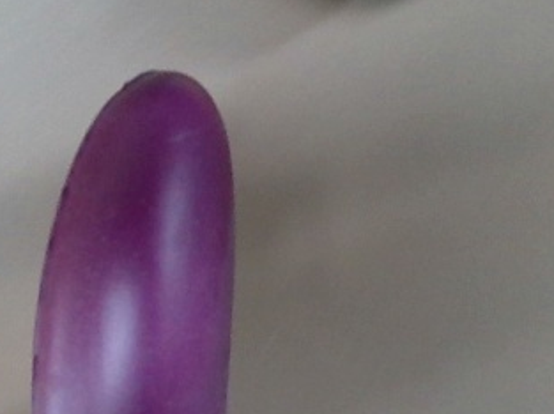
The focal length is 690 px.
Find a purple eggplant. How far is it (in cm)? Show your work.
Pixel: (135, 289)
Edge pixels: (34, 382), (225, 391)
Size in pixels = √((225 − 34)² + (391 − 382)²) = 191 px
Actual size ≈ 3.5 cm
Distance = focal length × actual size ÷ size in pixels = 690 × 3.5 ÷ 191 = 12.6 cm
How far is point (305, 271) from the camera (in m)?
0.237
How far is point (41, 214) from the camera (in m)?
0.224
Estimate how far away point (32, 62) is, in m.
0.210
